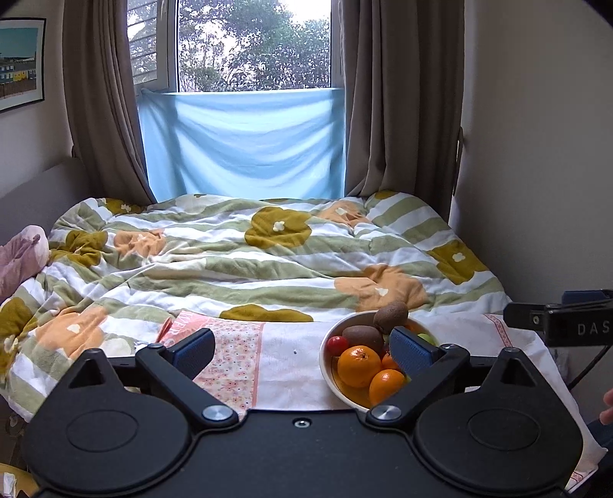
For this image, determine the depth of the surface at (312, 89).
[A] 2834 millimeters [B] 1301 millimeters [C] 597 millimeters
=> [B] 1301 millimeters
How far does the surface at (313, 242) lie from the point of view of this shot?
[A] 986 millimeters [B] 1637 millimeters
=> [A] 986 millimeters
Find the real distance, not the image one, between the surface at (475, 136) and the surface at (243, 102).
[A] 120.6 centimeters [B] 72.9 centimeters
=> [A] 120.6 centimeters
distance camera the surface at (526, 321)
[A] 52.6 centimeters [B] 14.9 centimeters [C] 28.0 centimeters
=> [B] 14.9 centimeters
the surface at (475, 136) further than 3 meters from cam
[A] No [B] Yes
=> [A] No
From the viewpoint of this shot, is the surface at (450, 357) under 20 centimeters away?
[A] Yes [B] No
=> [A] Yes
